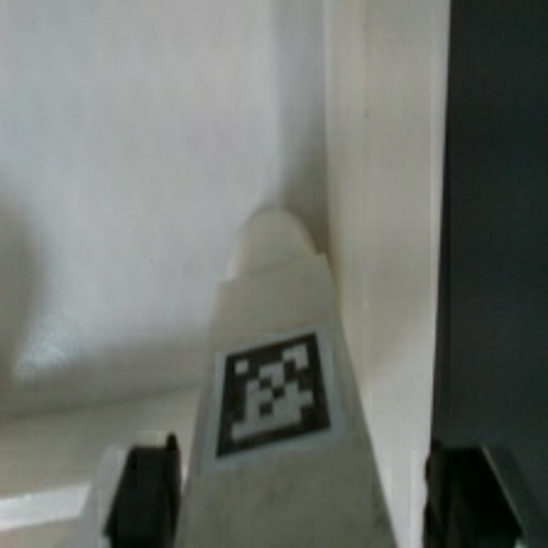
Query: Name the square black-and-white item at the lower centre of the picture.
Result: A printed fiducial marker tag
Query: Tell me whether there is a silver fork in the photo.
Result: No, there is no silver fork in view.
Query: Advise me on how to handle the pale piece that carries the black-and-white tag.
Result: Hold it by its sides and keep the tag uncovered so that it stays readable.
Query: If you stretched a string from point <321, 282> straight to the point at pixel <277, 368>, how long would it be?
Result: ~2.5 centimetres
